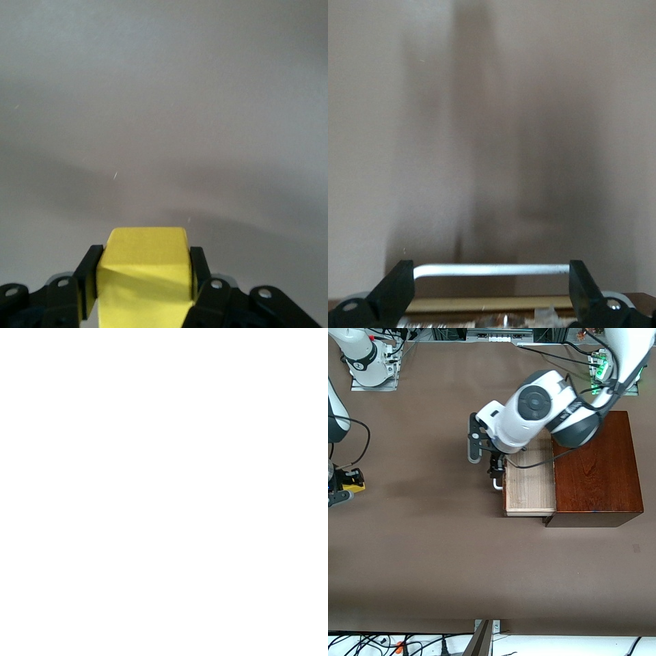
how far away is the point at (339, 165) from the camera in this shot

Seen from the camera, the point at (339, 165) lies at a depth of 378 millimetres.

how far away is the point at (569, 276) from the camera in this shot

Seen from the camera, the point at (569, 276) lies at a depth of 144 millimetres.

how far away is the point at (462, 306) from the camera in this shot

Seen from the camera, the point at (462, 306) lies at a depth of 268 millimetres.

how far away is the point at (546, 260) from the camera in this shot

Seen from the camera, the point at (546, 260) lies at a depth of 377 millimetres.

